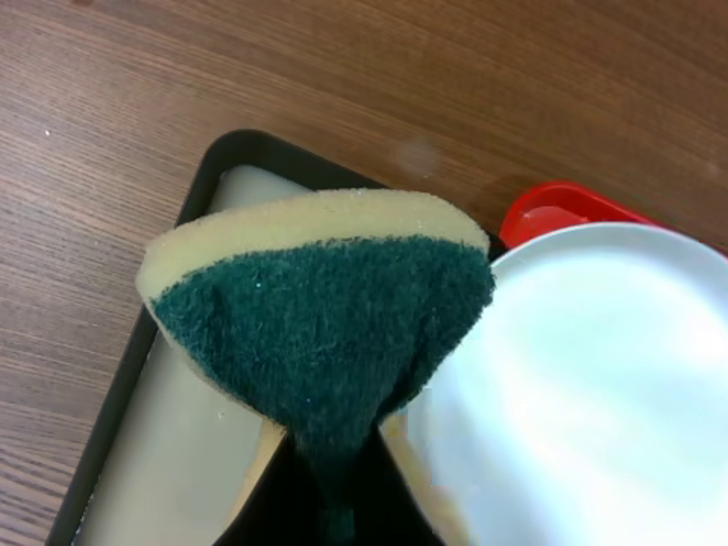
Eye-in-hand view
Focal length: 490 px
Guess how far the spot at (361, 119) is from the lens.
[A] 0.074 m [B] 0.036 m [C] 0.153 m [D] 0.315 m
D

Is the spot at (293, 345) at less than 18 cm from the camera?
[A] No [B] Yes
B

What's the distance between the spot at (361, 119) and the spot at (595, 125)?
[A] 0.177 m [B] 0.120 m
A

